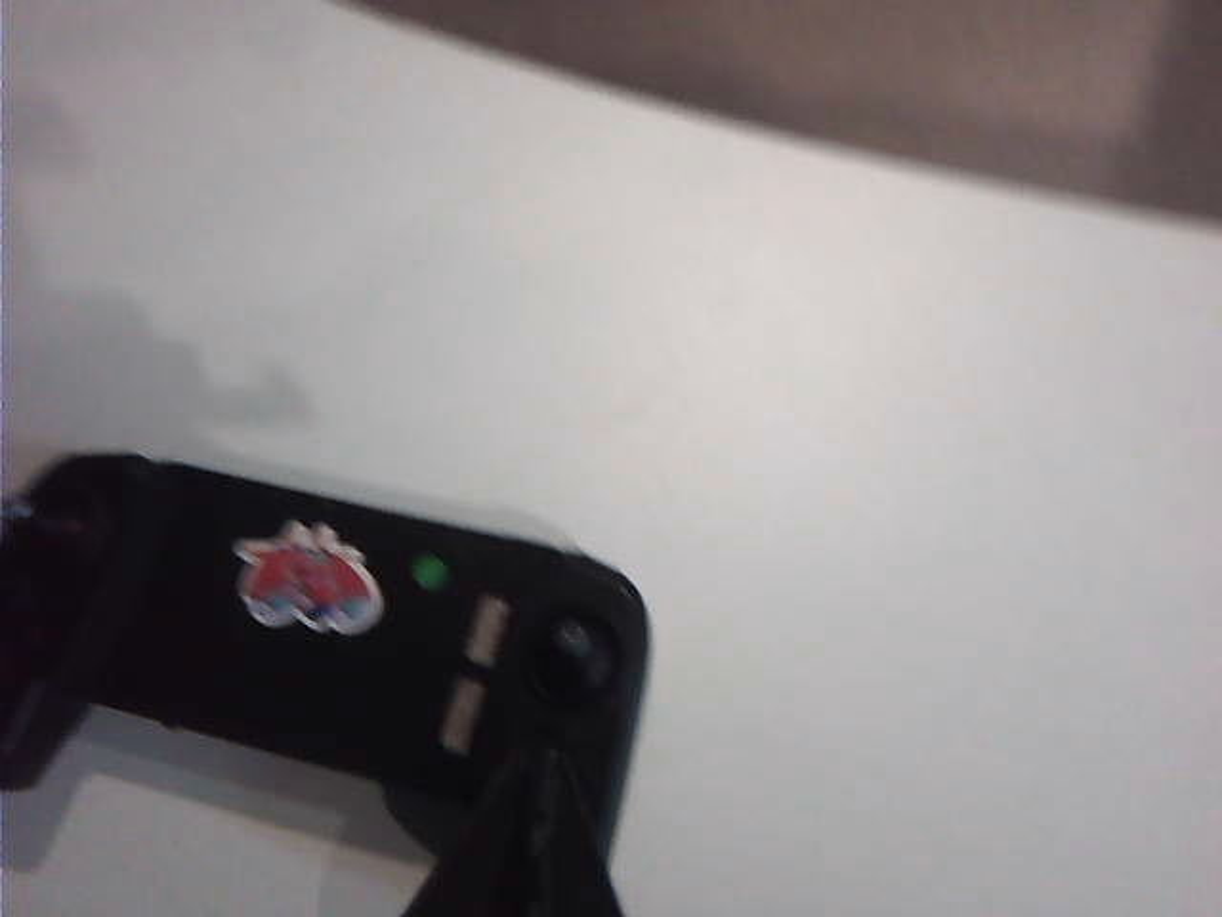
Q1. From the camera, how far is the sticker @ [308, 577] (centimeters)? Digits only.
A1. 28.2

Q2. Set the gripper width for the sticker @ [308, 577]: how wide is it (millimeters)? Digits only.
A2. 43

